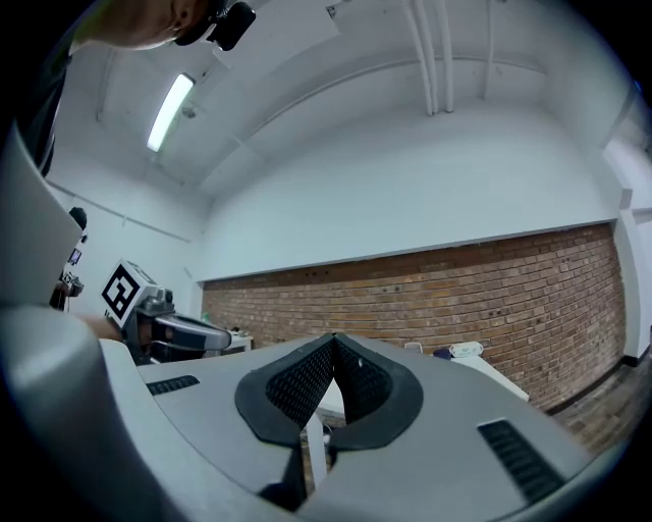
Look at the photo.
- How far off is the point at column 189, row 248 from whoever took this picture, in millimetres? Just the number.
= 2183
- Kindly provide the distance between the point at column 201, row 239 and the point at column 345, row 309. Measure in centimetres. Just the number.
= 294
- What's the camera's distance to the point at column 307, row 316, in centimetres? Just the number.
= 121
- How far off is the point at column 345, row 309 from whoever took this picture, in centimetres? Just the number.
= 109
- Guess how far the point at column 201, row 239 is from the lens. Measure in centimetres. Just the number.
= 238
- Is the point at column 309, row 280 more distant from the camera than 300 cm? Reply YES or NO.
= NO
